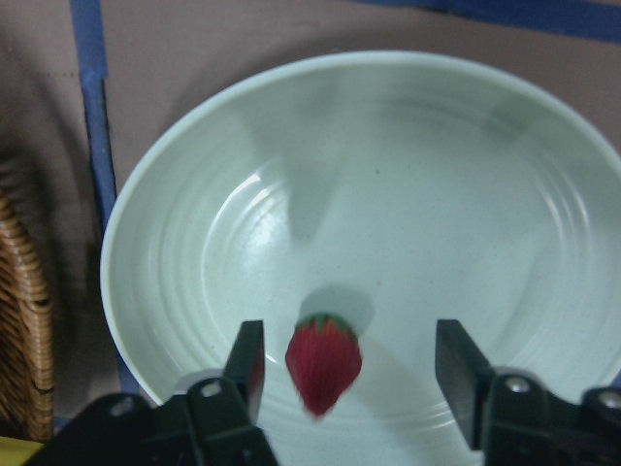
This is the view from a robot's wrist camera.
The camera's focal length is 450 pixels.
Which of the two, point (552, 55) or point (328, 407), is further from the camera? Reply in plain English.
Point (328, 407) sits farther back.
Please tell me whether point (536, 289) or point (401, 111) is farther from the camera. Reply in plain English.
Point (536, 289), by depth.
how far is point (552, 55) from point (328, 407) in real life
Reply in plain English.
Around 15.2 centimeters.
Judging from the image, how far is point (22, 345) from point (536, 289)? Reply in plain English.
About 20.5 centimeters apart.
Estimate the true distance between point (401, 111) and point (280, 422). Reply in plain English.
I get 16.1 centimeters.
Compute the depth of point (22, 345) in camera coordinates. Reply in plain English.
18.4 centimeters, roughly.
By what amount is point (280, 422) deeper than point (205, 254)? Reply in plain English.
4.6 centimeters farther.
